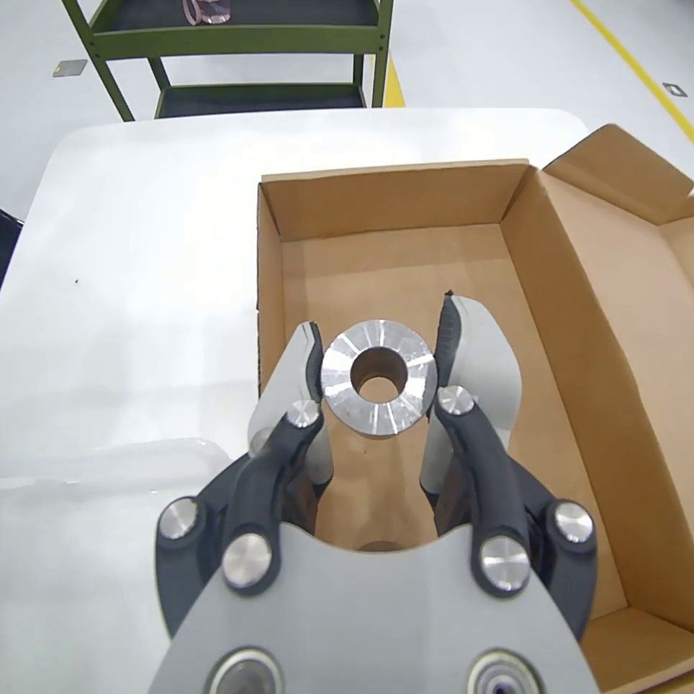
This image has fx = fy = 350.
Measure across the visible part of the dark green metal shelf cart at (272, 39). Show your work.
Physical size ~ 65.2 cm
Endpoints: (80, 39), (388, 39)
Size in pixels = 388 - 80 = 308 px
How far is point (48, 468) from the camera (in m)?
0.214
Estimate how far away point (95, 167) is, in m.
0.324
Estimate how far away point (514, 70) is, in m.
1.539
